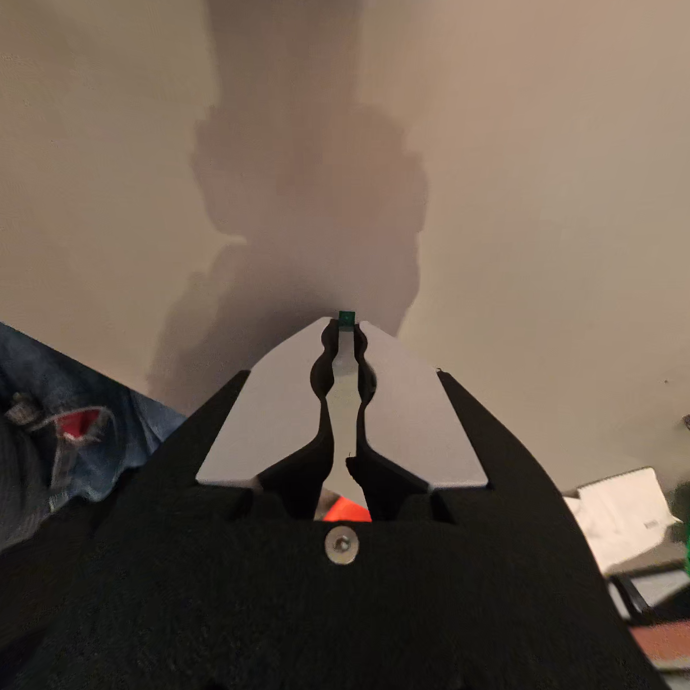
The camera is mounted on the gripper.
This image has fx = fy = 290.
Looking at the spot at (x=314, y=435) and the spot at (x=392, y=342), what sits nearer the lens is the spot at (x=314, y=435).
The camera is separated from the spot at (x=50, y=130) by 109 millimeters.
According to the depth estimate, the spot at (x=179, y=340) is 168 millimeters from the camera.
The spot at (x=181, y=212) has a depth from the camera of 127 millimeters.
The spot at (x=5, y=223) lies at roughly 127 millimeters from the camera.
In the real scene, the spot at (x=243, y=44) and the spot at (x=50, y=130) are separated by 80 millimeters, point to point.
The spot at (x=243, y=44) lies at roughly 97 millimeters from the camera.
